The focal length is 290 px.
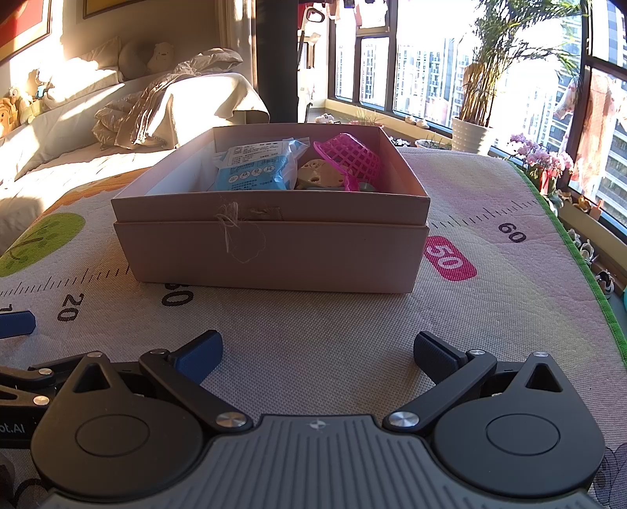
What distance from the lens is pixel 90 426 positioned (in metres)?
0.040

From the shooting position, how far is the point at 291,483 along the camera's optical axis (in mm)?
36

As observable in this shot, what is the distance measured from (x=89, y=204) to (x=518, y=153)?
5.806 ft

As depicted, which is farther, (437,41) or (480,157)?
(437,41)

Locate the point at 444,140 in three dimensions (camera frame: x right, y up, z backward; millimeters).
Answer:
(1041, 1030, -2098)

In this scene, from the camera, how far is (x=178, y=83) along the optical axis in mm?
685

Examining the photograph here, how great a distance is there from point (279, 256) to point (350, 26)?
12.617 feet

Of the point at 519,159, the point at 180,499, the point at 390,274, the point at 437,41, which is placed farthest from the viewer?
the point at 437,41

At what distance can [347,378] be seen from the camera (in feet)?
0.451

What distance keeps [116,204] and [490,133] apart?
2.008 m

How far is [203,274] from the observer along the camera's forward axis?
0.178m

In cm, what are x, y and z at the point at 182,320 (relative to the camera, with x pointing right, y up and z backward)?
(-8.3, -3.4, -16.4)

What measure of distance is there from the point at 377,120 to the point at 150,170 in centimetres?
311.8

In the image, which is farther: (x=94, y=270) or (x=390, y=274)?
(x=94, y=270)

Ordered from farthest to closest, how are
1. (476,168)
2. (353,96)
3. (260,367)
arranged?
(353,96)
(476,168)
(260,367)

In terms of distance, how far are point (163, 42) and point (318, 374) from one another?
5.585 ft

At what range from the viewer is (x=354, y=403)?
0.126m

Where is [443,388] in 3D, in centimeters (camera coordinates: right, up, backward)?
(3.3, -3.2, -6.7)

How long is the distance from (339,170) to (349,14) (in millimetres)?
3144

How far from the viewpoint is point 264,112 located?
0.806 meters

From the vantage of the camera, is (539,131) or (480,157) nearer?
(480,157)

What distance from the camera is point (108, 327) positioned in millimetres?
155

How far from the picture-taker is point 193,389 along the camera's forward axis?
6.9 centimetres
